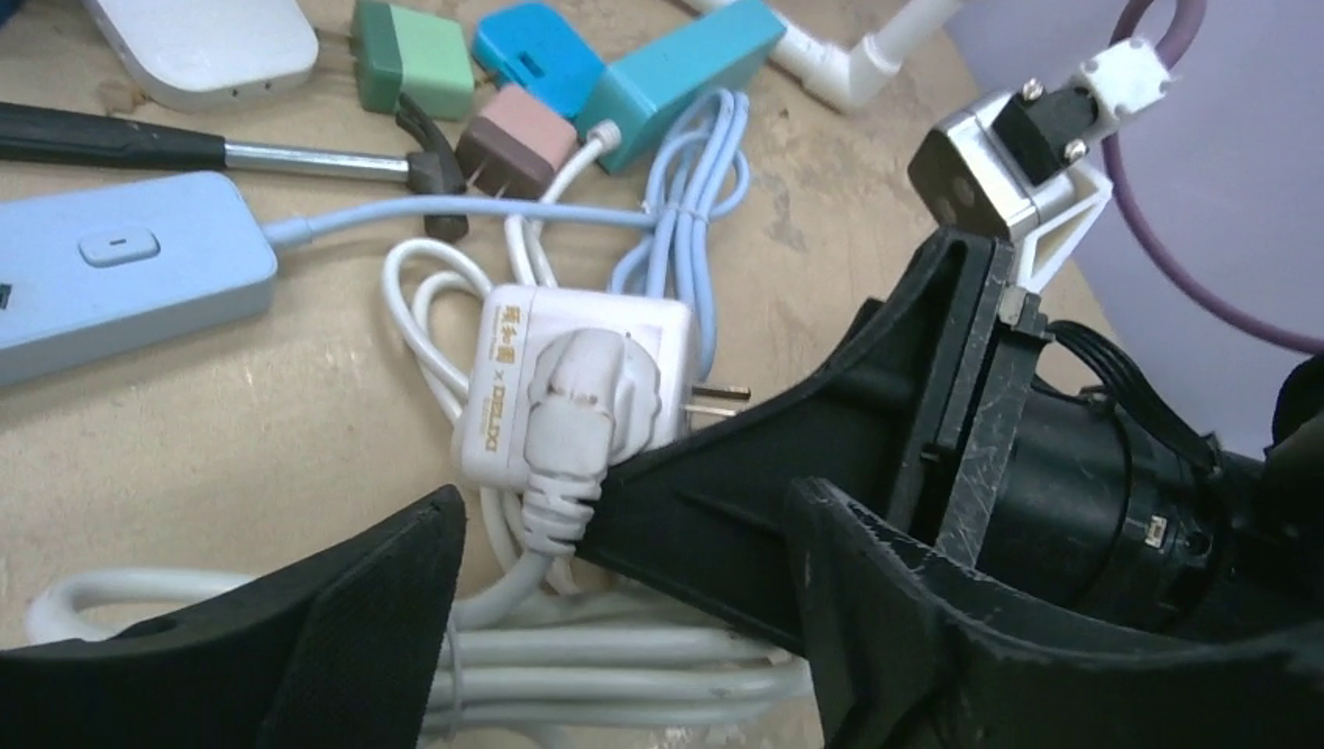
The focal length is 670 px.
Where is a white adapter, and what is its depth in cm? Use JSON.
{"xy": [213, 53], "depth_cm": 24.5}
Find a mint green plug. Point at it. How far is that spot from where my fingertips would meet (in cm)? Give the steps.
Where the fingertips would meet: at (636, 490), depth ≈ 14.8 cm
Mint green plug: at (411, 50), depth ≈ 28.2 cm
Ahead = object depth - fingertip depth = 28.2 - 14.8 = 13.4 cm
Right of the fingertips ≈ -10.3 cm
Down from the fingertips ≈ -16.4 cm
Distance = √(ahead² + right² + down²) = √(13.4² + (-10.3)² + (-16.4)²) = 23.6 cm
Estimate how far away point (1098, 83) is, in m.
0.171
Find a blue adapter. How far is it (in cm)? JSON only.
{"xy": [709, 55], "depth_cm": 35.8}
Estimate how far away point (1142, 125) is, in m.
0.587
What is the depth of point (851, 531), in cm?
11.4
